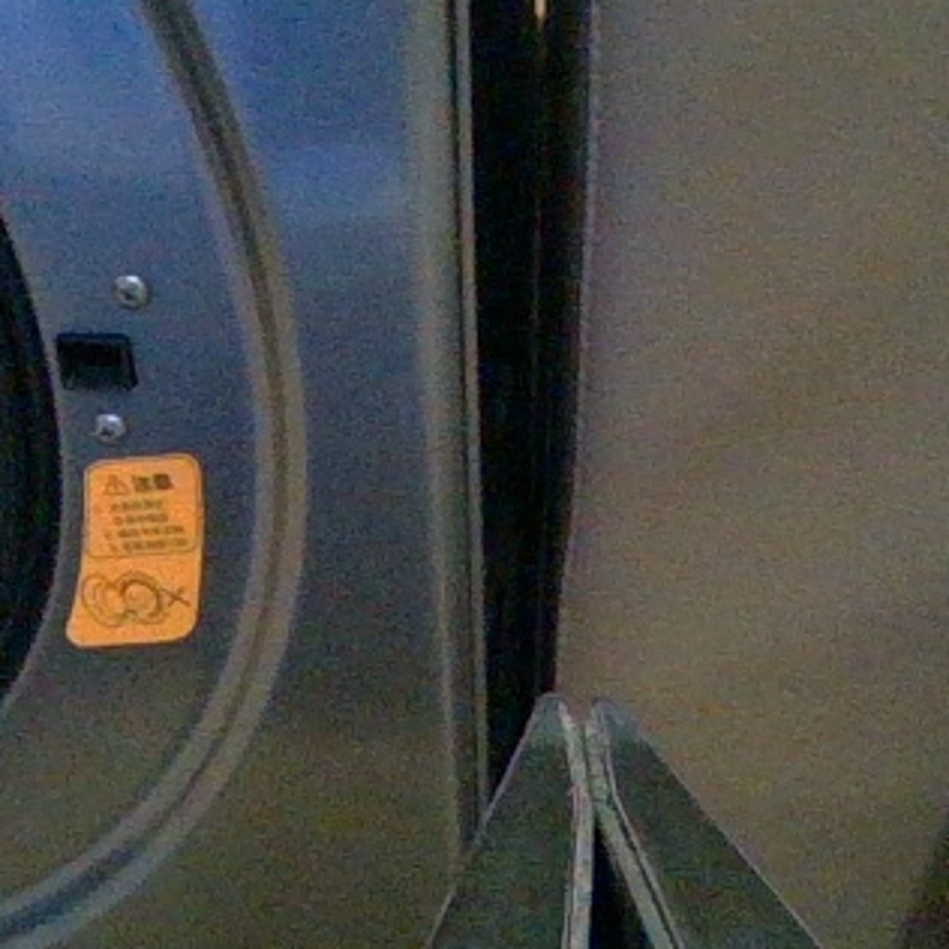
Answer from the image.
**Question:** How far should the jaws open to grab the yellow sticker at (136, 596)? Measure in centimetres. Roughly is fine.
**Answer:** About 3 centimetres.

**Question:** How far is the yellow sticker at (136, 596) from where the picture was taken? Measure in centimetres. Roughly is fine.
**Answer:** About 33 centimetres.

